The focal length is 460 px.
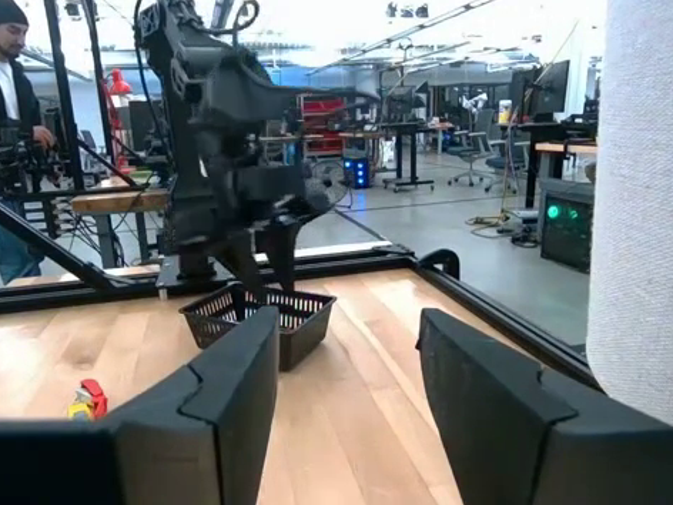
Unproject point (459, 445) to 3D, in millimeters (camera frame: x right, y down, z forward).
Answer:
(23, 36, 86)

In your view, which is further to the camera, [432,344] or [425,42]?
[425,42]

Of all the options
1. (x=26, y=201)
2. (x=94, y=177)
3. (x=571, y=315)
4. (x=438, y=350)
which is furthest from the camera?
(x=571, y=315)

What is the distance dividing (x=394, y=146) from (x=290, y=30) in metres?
1.658

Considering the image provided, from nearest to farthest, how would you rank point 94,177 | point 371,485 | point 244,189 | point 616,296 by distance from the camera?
point 616,296, point 371,485, point 244,189, point 94,177

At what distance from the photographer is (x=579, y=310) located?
269.7 cm

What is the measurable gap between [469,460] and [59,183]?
2390 millimetres

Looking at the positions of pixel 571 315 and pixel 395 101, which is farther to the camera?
pixel 395 101

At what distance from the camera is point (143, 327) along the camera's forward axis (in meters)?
0.614

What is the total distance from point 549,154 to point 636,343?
3.897 m

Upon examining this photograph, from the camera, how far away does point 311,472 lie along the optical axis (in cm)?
35.3

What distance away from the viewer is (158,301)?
70.7 cm

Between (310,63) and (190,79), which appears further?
(310,63)

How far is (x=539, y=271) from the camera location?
333.0cm

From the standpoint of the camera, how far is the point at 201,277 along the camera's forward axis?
0.737m

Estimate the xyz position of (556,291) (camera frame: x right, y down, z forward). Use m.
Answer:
(1.372, 0.245, 2.967)

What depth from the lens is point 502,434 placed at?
72 millimetres

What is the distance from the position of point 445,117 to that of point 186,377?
540.8 cm

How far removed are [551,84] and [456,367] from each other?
13.354ft

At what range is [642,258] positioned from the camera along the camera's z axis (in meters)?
0.135

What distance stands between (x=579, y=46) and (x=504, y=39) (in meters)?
1.407

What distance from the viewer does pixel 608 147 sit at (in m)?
0.143

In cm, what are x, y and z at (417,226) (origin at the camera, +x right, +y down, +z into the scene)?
(78.6, -26.0, 462.2)
